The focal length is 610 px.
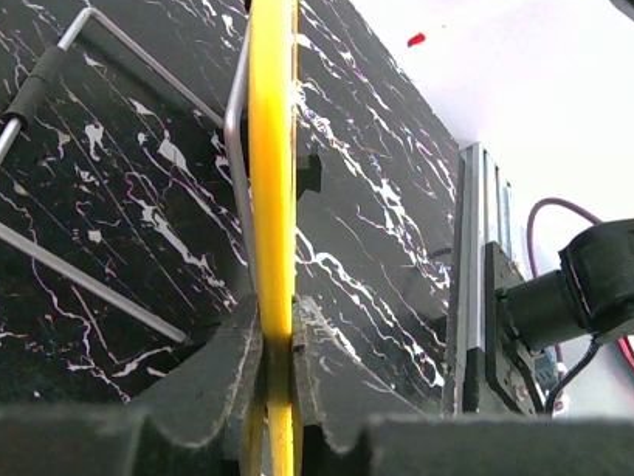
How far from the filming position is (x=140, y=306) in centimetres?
25.7

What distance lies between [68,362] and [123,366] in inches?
0.94

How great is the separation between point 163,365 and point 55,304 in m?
0.053

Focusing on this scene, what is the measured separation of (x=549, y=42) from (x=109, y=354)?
65.4 cm

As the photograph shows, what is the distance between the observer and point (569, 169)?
2.653 feet

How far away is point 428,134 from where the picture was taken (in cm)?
67.7

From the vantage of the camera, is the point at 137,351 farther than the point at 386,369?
No

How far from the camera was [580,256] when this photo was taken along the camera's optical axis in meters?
0.513

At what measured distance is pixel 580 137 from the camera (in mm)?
779

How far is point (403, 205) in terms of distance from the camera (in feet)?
1.742

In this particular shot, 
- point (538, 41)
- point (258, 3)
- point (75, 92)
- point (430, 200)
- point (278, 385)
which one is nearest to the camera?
point (258, 3)

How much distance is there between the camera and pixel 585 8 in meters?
0.683

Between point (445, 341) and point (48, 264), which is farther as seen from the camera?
point (445, 341)

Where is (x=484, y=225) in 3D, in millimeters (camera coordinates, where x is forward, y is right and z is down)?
(653, 177, -13)

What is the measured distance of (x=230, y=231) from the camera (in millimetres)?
327

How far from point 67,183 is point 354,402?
0.209 meters

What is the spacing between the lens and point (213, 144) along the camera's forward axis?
35.1 cm

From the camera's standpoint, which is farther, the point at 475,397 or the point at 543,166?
the point at 543,166

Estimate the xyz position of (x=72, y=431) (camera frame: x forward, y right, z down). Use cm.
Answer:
(3.3, -1.4, 1.1)

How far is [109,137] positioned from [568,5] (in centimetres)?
59.0

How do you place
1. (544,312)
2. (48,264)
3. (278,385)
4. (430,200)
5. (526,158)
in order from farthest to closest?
(526,158) > (430,200) > (544,312) > (48,264) > (278,385)

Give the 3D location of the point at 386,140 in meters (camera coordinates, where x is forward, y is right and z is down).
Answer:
(0.566, 0.064, -0.091)

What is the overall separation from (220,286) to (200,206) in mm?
45
